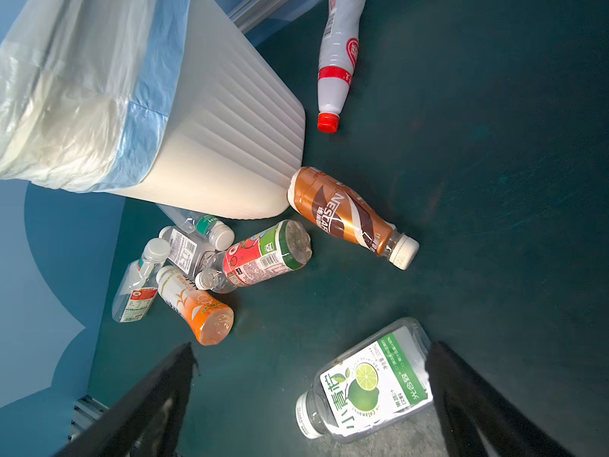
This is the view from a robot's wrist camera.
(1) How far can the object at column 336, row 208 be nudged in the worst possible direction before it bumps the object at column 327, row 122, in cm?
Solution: 7.2 cm
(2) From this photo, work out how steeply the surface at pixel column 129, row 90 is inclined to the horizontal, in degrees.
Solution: 90°
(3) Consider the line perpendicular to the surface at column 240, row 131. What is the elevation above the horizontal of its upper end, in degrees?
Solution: 5°
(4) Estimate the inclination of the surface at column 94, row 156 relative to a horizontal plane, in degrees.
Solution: 84°
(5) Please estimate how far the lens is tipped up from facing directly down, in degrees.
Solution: 36°
